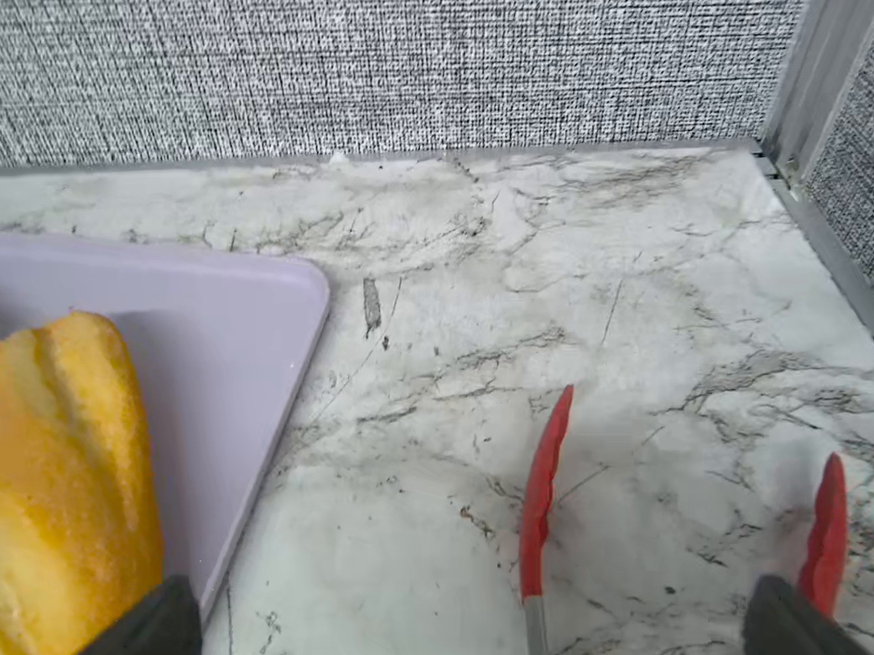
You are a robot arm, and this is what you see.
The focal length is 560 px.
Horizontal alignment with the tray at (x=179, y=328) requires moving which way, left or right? left
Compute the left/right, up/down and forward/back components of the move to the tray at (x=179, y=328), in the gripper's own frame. left 16.8 centimetres, down 7.9 centimetres, forward 22.4 centimetres
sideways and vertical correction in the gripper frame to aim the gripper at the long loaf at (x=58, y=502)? left 14.9 centimetres, down 7.0 centimetres
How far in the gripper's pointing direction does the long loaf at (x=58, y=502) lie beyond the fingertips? 9.0 centimetres
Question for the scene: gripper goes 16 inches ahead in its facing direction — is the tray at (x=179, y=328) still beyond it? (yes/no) no
